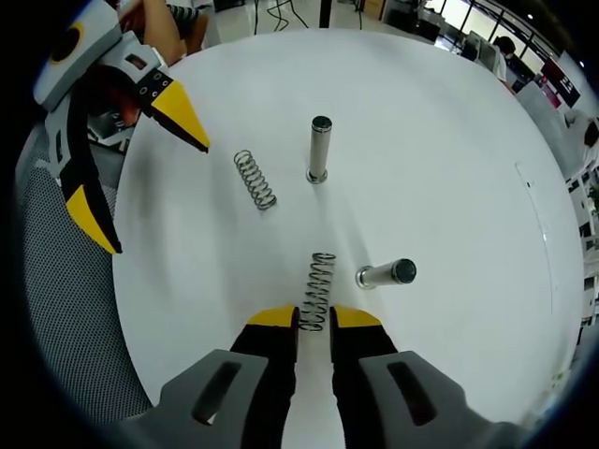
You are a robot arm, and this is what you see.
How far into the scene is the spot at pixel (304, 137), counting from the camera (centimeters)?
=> It's about 17.0 centimeters away.
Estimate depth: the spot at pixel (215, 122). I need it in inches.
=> Maybe 7.0 inches.
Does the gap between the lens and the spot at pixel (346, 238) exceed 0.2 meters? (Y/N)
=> N
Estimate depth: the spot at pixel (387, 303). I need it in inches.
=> Looks like 4.9 inches.
